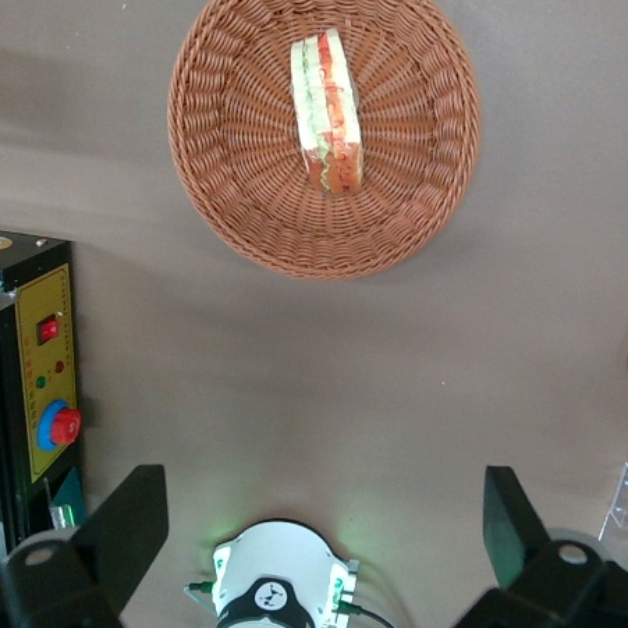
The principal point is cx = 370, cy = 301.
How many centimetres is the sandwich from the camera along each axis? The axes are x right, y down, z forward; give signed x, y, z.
(-3.6, -15.8, 45.0)
